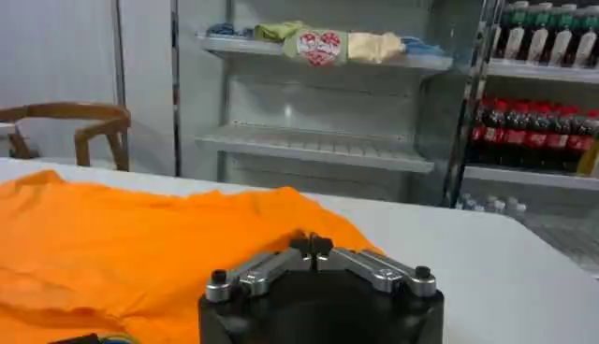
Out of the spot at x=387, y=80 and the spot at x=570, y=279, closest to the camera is the spot at x=570, y=279.
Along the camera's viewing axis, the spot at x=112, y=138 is 1.45m out.
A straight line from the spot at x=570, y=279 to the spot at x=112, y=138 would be 1.66m long.
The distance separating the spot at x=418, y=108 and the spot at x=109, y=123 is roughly 1.40m.
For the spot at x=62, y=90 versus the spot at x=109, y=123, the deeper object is the spot at x=62, y=90.
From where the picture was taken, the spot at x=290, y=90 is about 1.46m away.
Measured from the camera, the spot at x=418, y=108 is 1.41m away.
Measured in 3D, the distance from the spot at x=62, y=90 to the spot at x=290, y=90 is 1.46m.
